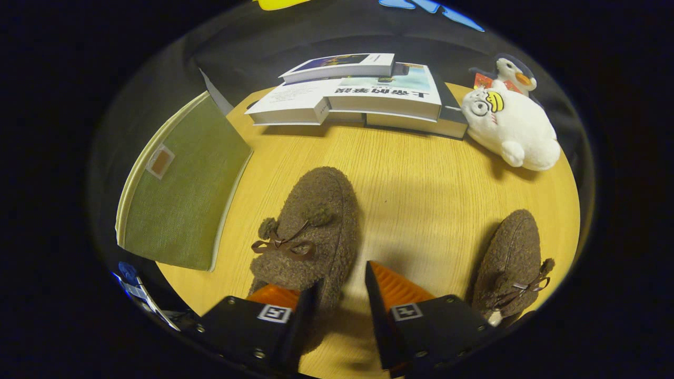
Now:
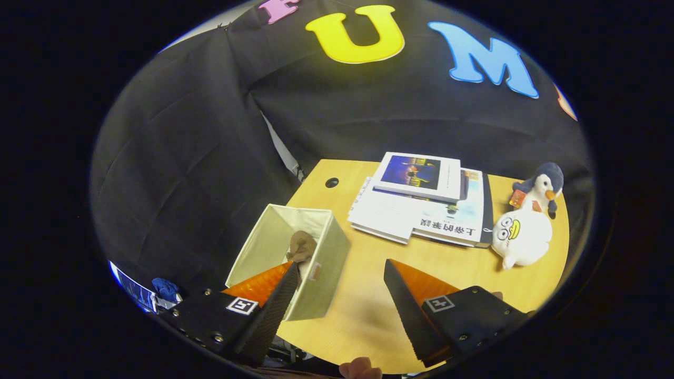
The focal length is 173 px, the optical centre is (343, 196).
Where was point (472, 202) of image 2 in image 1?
[416, 77]
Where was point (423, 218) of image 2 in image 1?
[339, 87]
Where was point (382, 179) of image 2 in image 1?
[294, 70]
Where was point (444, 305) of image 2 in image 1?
on the gripper
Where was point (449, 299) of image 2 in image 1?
on the gripper
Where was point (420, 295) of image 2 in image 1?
on the gripper
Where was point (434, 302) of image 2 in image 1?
on the gripper
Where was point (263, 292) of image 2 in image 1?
on the gripper
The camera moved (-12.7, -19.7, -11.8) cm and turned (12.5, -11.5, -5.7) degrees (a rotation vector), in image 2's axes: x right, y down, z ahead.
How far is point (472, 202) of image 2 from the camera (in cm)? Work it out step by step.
In image 1: (416, 77)
Lens distortion: too large to triangulate
Depth ≈ 34.7 cm
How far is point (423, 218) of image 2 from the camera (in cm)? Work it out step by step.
In image 1: (339, 87)
Lens distortion: too large to triangulate
Depth ≈ 37.3 cm
